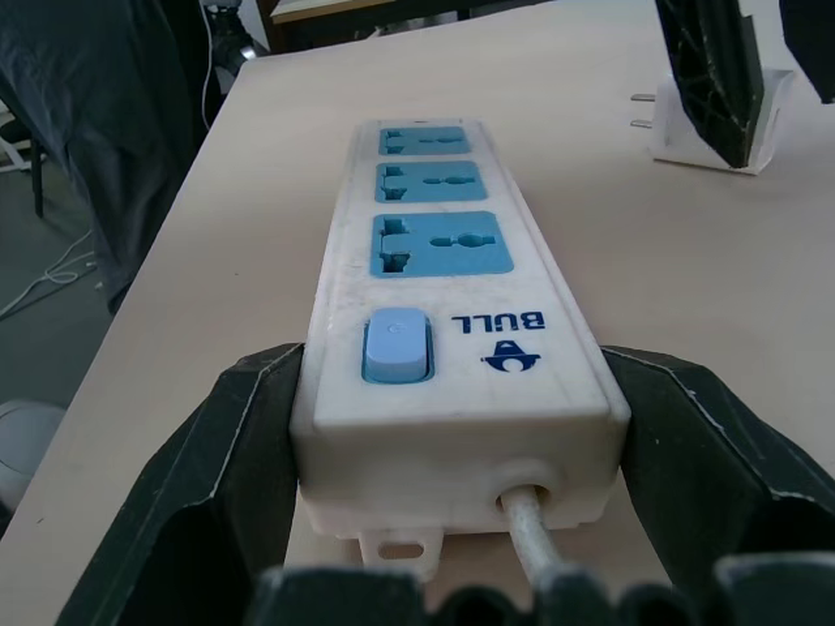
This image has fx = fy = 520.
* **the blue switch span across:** 0.4 inches.
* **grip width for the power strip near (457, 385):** 2.2 inches.
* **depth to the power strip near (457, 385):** 3.3 inches.
